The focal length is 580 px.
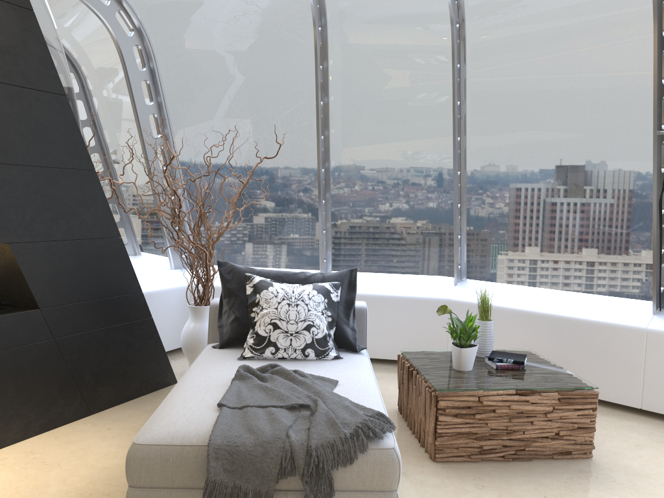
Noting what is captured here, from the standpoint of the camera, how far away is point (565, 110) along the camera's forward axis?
437 cm

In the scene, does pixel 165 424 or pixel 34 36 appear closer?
pixel 165 424

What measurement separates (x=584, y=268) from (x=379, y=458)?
3.01 metres

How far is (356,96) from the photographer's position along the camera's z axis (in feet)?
16.5

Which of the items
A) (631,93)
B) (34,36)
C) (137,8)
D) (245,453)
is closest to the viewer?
(245,453)

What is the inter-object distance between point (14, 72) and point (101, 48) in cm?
174

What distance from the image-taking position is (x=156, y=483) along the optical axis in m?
2.40

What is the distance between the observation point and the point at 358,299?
16.8 ft

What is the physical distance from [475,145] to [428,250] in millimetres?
1079

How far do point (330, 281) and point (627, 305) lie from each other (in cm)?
226

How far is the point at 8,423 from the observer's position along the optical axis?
129 inches

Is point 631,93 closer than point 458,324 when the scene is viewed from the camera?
No

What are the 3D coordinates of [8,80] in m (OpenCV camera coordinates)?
(-1.77, -0.92, 3.14)

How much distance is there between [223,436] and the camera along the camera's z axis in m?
2.39

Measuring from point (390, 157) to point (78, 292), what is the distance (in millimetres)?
2851

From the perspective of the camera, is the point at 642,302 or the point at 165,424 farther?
the point at 642,302

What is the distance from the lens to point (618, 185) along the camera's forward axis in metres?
4.30

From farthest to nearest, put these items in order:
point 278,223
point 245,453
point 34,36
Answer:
point 278,223
point 34,36
point 245,453

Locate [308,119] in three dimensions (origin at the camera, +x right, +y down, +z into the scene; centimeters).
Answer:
(-21, -116, 517)

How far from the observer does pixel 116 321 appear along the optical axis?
3905 mm

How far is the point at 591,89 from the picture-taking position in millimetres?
4200

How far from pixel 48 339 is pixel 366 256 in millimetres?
2963

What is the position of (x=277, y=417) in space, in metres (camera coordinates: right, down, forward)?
(-0.24, 0.74, 2.52)
